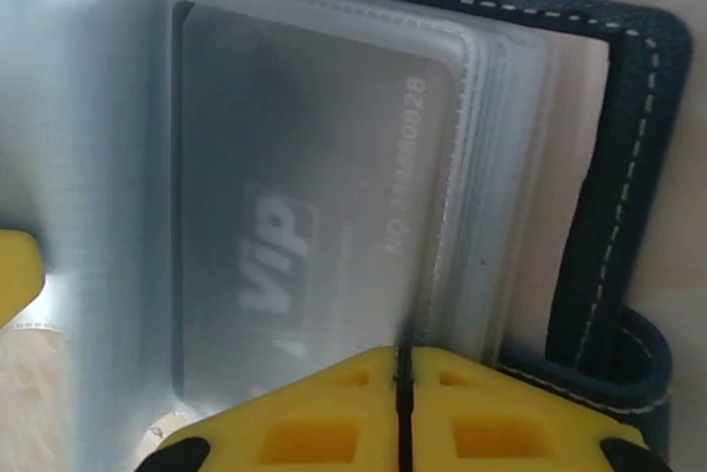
Compute the lateral displacement of the grey credit card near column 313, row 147 from the center of the fingertips. Report lengths in centimeters.
left 1.5 centimetres
